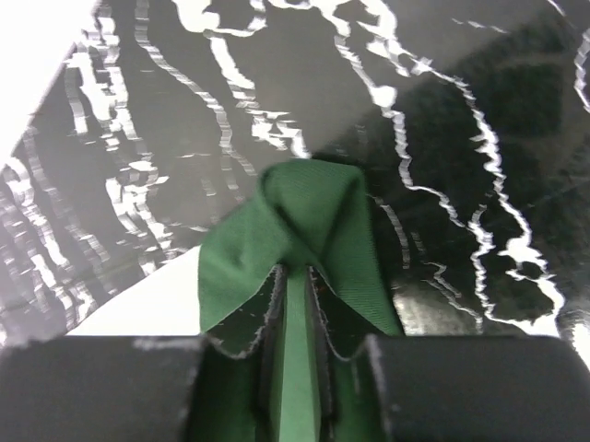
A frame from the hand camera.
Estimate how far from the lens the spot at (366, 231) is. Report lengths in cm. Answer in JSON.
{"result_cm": 14.3}

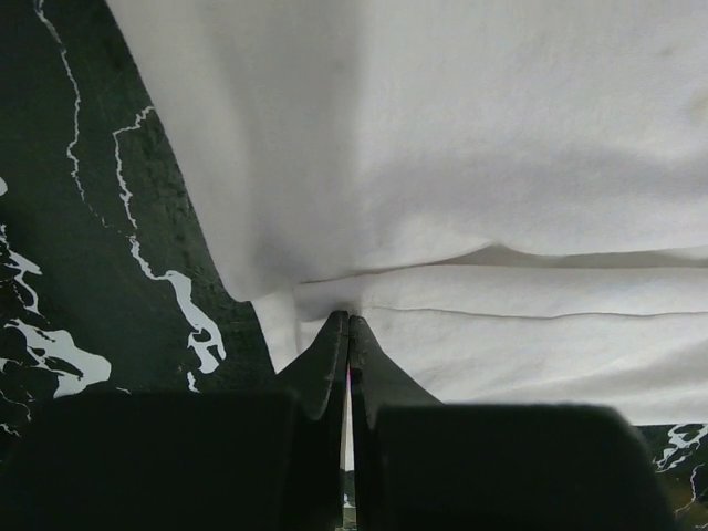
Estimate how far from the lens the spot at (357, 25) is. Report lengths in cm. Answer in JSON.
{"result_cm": 10.1}

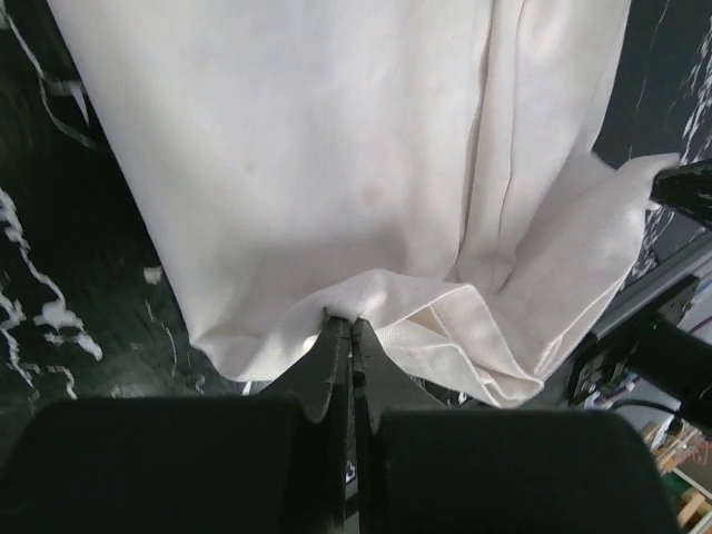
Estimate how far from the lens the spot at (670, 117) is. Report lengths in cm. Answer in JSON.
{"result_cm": 29.0}

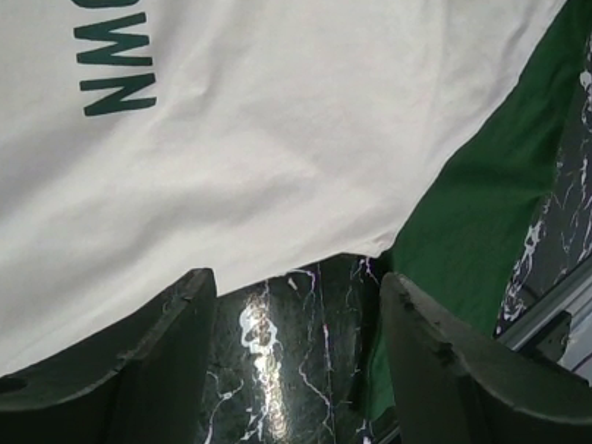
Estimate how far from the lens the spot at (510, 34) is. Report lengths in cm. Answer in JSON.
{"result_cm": 40.3}

